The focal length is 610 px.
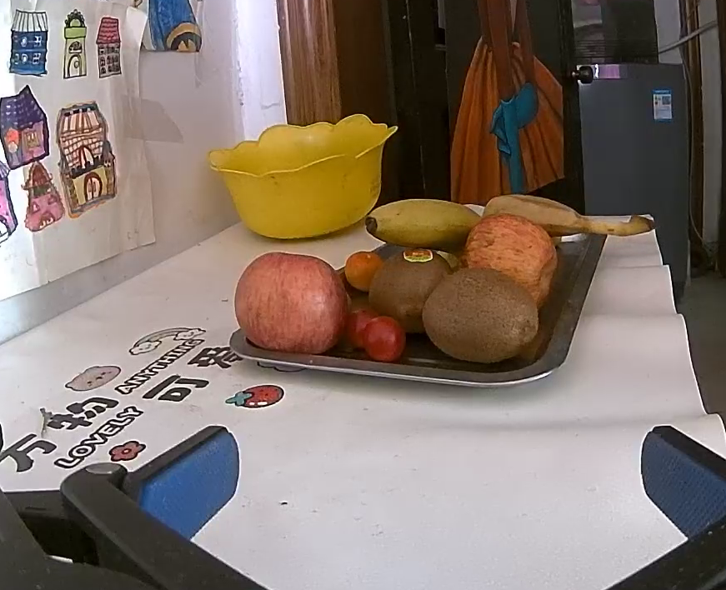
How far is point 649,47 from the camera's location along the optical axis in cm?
213.0

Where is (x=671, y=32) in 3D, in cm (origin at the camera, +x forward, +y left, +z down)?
(216.6, -124.1, -108.3)

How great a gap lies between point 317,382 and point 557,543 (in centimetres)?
17.6

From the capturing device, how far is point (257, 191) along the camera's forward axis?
0.65 metres

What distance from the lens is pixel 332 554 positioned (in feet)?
0.69

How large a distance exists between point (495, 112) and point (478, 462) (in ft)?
3.57

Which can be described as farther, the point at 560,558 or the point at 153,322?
the point at 153,322

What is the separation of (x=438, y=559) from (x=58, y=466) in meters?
0.19

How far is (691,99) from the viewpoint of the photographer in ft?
6.98

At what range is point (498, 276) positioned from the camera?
344 mm

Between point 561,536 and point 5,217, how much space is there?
0.47 metres

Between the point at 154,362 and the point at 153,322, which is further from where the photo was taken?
the point at 153,322

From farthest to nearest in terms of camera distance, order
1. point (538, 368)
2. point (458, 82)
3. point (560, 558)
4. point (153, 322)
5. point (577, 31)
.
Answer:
point (577, 31) > point (458, 82) > point (153, 322) > point (538, 368) > point (560, 558)

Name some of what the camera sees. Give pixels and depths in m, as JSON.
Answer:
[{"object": "metal tray", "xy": [500, 373], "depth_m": 0.299}, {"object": "white printed table cover", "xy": [433, 458], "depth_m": 0.260}, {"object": "yellow bowl", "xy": [303, 190], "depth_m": 0.642}]

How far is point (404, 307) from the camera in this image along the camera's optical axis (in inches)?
14.77

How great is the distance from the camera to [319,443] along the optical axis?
283 millimetres

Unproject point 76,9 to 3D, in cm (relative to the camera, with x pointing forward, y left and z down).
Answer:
(50.8, 28.3, -26.8)

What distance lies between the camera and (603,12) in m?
2.13
